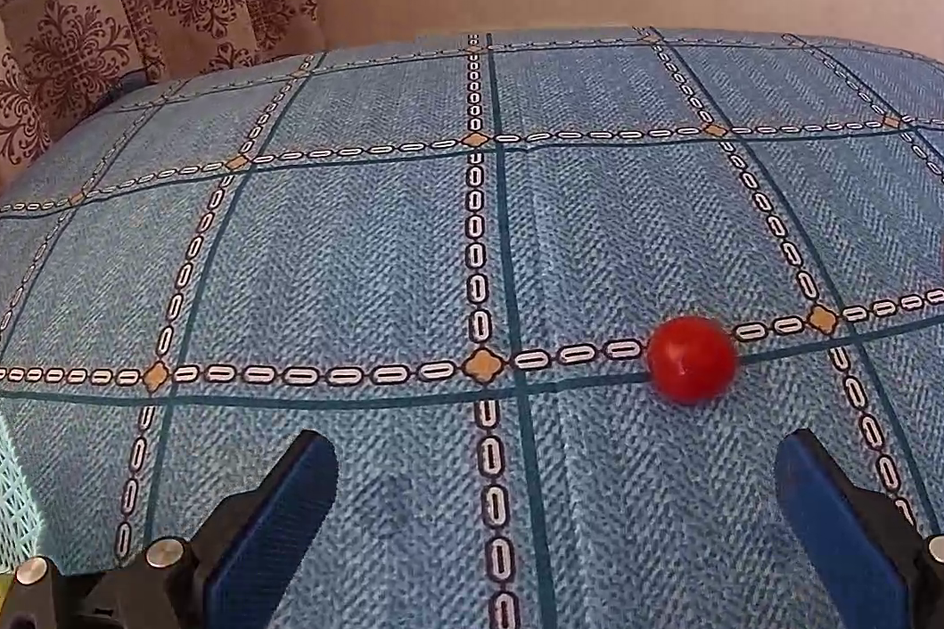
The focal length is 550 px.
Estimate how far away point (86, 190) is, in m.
0.244
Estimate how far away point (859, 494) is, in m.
0.080
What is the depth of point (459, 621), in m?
0.124
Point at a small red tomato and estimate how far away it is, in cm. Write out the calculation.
Pixel: (688, 353)
Opposite edges: (650, 372), (732, 345)
Size in the image = sqrt((732 - 650)**2 + (372 - 345)**2) = 86 px
Actual size ~ 2.7 cm
Depth = focal length * actual size / size in the image = 550 * 2.7 / 86 = 17.3 cm
